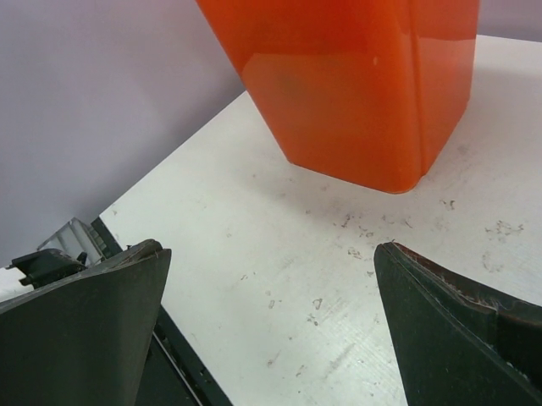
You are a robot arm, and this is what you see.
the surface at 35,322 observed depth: 7.0 cm
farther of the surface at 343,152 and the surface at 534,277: The surface at 343,152
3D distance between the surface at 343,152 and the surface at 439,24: 18.2 cm
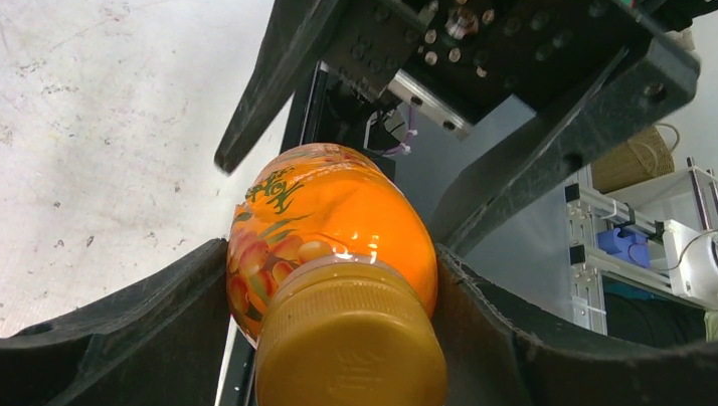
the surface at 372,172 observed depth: 13.9 cm
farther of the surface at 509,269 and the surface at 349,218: The surface at 509,269
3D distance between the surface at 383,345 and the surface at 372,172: 6.8 cm
